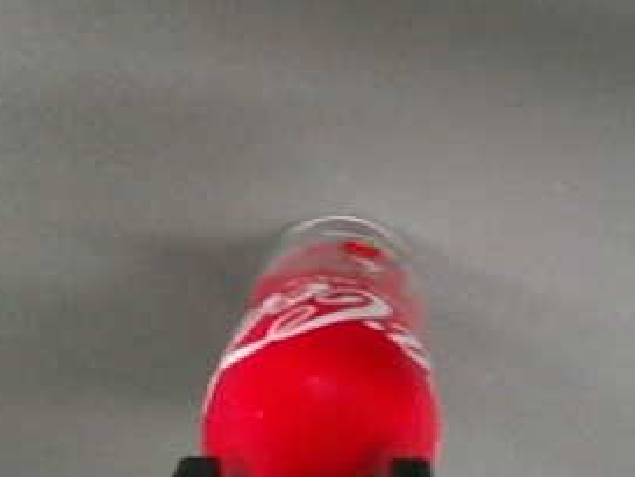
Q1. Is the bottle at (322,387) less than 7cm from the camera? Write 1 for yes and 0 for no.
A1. 0

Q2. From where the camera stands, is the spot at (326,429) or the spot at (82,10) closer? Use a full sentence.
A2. Out of the spot at (326,429) and the spot at (82,10), closest to the camera is the spot at (326,429).

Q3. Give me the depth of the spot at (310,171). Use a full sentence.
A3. As far as I can tell, the spot at (310,171) is 29.1cm from the camera.

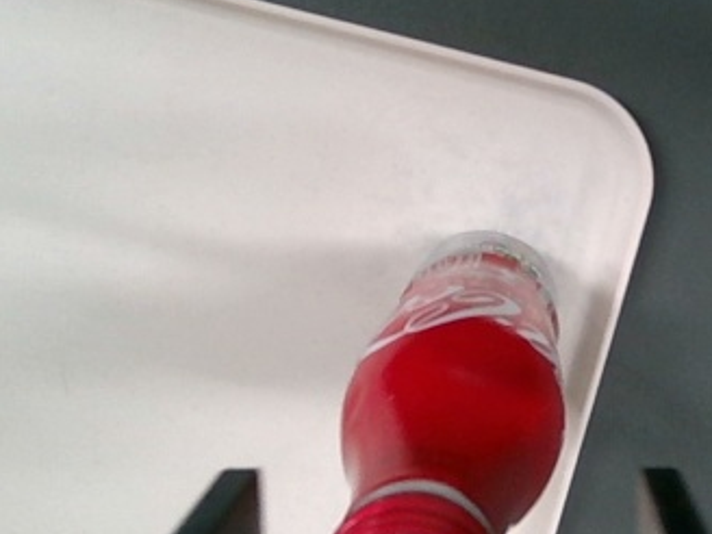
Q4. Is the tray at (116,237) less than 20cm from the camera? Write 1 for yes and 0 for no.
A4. 0

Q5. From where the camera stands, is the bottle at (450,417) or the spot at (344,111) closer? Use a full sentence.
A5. Out of the bottle at (450,417) and the spot at (344,111), closest to the camera is the bottle at (450,417).

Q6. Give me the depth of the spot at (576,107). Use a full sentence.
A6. As far as I can tell, the spot at (576,107) is 27.7cm from the camera.

